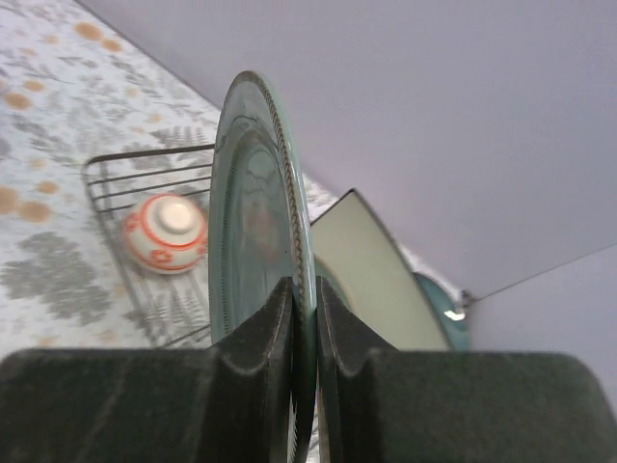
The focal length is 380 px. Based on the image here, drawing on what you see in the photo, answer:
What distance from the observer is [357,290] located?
1.479 ft

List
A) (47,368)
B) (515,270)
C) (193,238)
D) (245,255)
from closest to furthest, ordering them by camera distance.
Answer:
(47,368) → (245,255) → (193,238) → (515,270)

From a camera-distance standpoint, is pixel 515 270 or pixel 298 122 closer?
pixel 298 122

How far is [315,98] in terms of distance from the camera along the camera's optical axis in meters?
0.65

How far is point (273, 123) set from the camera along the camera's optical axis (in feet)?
0.46

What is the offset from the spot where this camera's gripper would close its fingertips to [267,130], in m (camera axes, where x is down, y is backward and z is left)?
(-0.065, -0.018, 0.017)

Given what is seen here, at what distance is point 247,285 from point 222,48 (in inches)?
22.12

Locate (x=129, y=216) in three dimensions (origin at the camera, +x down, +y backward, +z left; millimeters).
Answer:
(-24, -469, 223)

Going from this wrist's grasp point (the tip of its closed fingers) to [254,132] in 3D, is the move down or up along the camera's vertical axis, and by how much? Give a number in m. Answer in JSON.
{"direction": "up", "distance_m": 0.071}

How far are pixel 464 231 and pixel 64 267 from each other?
656mm

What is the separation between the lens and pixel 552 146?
55.9cm

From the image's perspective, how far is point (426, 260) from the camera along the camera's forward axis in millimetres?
809

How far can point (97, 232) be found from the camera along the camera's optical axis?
1.617 ft

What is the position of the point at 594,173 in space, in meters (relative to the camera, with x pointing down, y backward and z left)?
(-0.094, -0.565, -0.431)

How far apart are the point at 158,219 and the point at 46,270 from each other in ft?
0.47

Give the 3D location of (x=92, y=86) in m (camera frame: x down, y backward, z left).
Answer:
(-0.236, -0.591, 0.342)

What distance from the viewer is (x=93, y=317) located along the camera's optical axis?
17.51 inches

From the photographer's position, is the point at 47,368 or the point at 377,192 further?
the point at 377,192

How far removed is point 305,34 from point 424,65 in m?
0.19

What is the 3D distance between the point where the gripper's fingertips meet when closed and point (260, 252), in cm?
5.8

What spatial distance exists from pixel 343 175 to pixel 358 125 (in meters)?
0.11

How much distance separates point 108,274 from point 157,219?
0.326 feet

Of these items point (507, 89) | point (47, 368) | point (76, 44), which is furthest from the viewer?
point (76, 44)

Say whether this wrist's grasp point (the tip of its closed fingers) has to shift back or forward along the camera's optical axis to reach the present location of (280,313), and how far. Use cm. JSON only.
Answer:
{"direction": "back", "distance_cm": 4.7}

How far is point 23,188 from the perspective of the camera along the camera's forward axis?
47.2 centimetres

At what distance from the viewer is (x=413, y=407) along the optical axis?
32 mm
